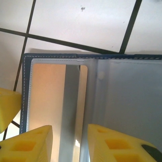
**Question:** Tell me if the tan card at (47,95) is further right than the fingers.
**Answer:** No

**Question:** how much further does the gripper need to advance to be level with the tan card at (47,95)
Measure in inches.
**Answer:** 1.5

